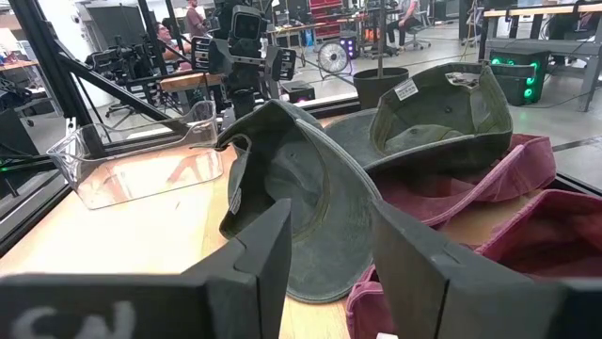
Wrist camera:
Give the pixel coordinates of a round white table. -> This photo doesn't show any round white table.
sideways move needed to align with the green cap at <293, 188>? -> Around 21 millimeters to the left.
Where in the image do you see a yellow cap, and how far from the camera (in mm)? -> I can't spot any yellow cap.
